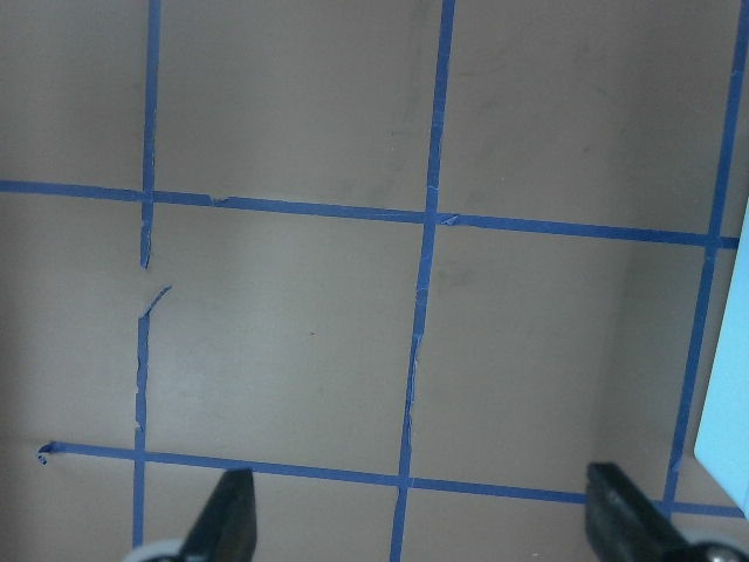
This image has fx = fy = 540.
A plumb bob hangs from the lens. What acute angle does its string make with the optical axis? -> roughly 8 degrees
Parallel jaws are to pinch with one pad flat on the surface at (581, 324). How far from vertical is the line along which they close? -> roughly 0 degrees
